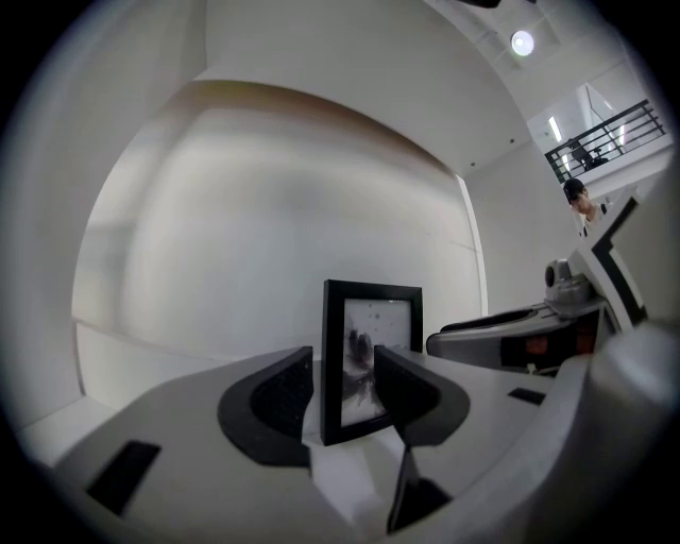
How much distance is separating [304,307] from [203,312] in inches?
4.83

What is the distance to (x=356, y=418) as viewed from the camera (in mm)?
116

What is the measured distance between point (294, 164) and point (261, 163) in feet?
0.171

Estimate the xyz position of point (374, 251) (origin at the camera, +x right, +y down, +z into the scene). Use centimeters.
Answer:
(5.0, -2.9, 24.3)

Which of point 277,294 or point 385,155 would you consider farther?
point 385,155

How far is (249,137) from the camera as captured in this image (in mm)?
205

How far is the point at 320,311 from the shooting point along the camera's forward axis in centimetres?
19.7

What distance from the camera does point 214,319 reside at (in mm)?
152

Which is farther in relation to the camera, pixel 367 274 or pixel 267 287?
pixel 367 274

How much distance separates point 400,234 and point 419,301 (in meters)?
0.142

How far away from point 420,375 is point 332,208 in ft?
0.744

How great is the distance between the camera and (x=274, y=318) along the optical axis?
0.178 meters

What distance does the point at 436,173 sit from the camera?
362mm

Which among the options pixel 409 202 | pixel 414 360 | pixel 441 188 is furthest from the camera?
pixel 441 188

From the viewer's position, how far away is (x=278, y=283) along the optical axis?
0.614ft

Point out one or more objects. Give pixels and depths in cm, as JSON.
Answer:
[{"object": "smooth white back panel", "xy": [266, 211], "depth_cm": 19.7}]

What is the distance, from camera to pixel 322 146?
25.0 centimetres

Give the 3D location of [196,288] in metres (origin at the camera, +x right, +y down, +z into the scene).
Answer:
(-0.173, 0.022, 0.151)
